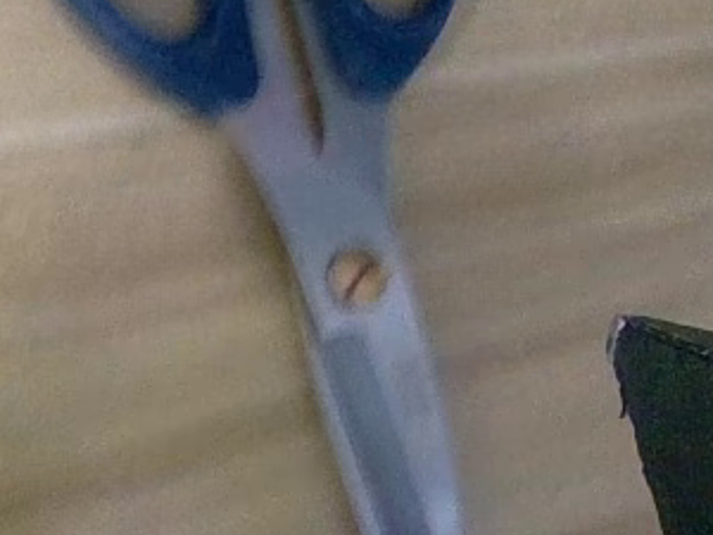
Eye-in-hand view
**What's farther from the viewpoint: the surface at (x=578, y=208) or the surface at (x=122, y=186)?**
The surface at (x=578, y=208).

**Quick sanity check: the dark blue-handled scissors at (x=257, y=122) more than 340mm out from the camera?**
No.

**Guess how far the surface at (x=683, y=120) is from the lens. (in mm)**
177mm.

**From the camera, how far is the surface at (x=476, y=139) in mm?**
157mm.

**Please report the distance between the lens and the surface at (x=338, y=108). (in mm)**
147mm.

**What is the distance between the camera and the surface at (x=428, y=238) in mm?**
150mm.

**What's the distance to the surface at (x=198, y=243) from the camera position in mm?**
138mm.

